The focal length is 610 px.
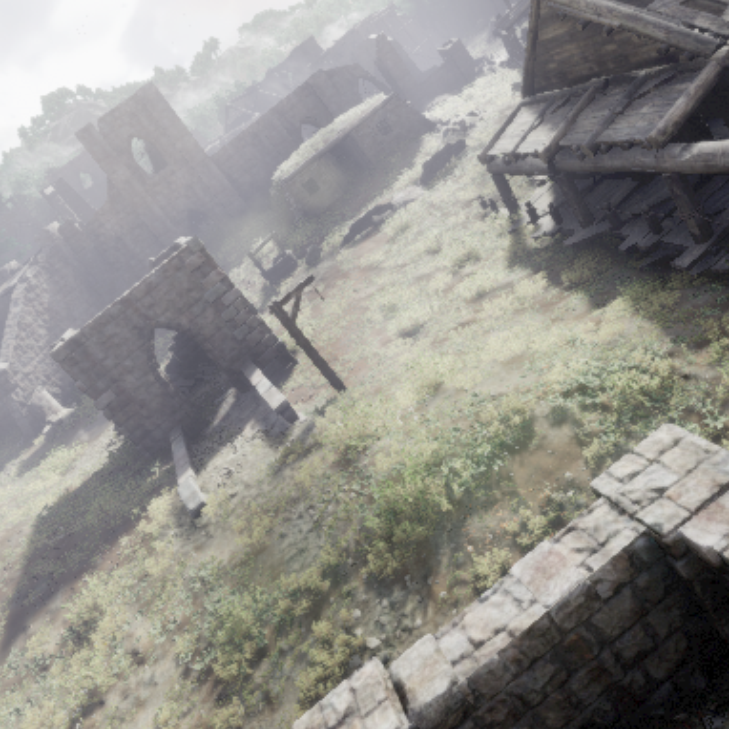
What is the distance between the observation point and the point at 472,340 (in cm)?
1700

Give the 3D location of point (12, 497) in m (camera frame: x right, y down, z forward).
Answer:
(-14.35, 5.24, 24.60)

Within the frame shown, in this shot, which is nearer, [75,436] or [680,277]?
[680,277]

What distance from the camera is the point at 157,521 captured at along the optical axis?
15.8 meters

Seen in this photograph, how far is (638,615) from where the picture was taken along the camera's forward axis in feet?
25.2

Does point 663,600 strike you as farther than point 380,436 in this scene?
No

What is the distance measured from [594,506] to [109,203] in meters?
36.7

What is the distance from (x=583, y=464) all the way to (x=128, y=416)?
1472 cm

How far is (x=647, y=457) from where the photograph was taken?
8.06 meters

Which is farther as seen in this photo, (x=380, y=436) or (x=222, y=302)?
(x=222, y=302)

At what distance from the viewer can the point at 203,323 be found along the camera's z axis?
67.2ft

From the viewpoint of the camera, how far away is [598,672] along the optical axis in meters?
7.74

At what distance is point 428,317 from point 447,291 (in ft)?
5.02

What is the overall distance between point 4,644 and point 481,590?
42.2 feet

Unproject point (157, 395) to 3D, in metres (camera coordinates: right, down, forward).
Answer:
(-7.05, 0.95, 20.43)

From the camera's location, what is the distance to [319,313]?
24997 mm

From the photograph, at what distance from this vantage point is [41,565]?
1743 cm

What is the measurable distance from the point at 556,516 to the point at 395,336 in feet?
31.4

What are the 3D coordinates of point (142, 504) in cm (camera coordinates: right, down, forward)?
(-614, 371, 1693)

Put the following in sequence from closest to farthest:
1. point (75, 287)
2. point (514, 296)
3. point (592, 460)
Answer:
point (592, 460) → point (514, 296) → point (75, 287)

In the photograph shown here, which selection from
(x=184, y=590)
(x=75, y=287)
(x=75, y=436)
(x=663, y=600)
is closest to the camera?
(x=663, y=600)

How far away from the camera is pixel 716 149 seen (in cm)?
1183

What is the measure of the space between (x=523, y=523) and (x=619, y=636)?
11.0 ft
